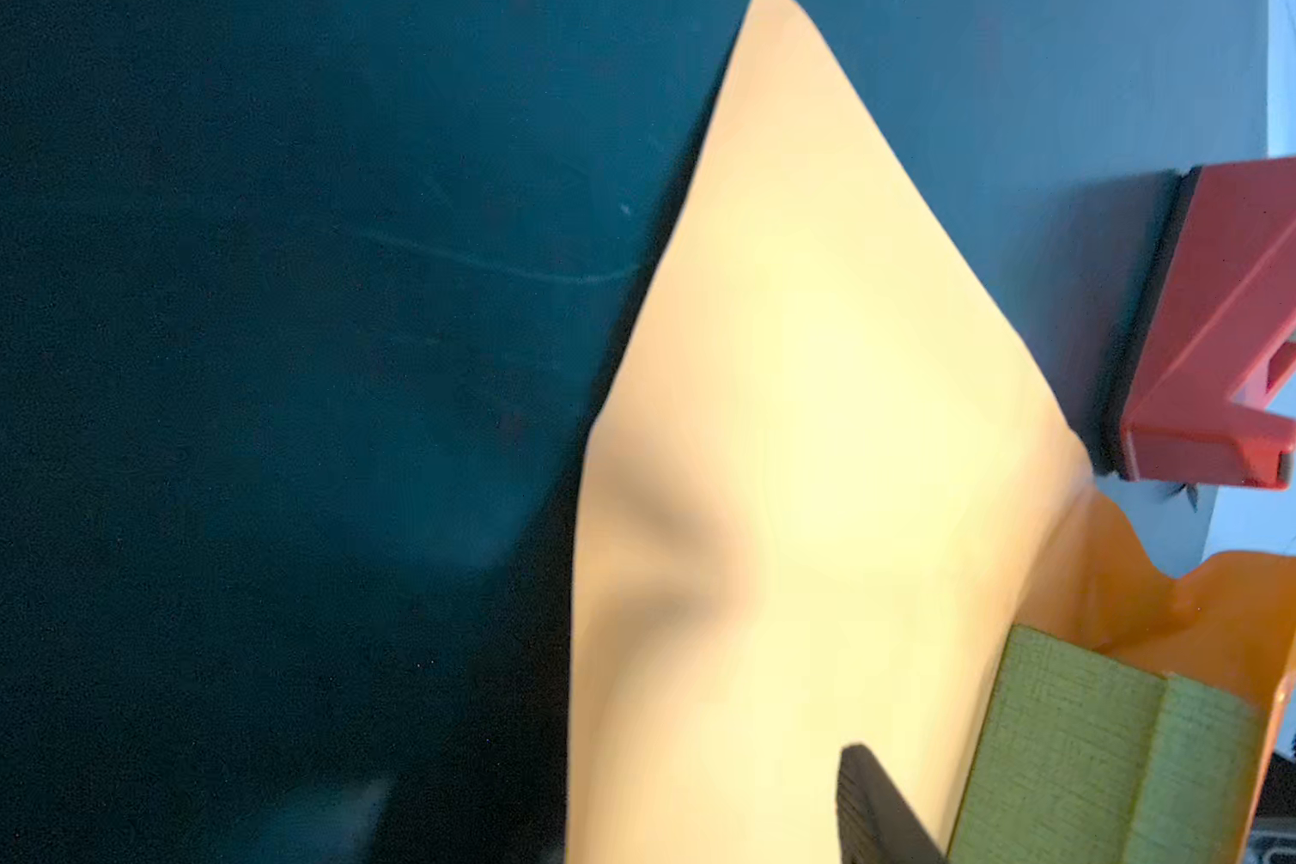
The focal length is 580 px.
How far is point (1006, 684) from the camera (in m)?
0.23
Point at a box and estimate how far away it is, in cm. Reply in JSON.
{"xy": [1080, 781], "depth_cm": 20.4}
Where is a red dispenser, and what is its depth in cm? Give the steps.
Pixel: (1243, 317)
Edge pixels: (1189, 484), (1271, 159)
Size in the image = sqrt((1271 - 1189)^2 + (484 - 159)^2) = 335 px
True size: about 15.5 cm
Depth = focal length * true size / size in the image = 580 * 15.5 / 335 = 26.8 cm
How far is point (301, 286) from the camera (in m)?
0.06
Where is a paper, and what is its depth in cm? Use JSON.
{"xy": [796, 453], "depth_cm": 12.2}
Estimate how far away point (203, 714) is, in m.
0.06
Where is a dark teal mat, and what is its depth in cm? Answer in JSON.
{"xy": [258, 317], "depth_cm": 5.9}
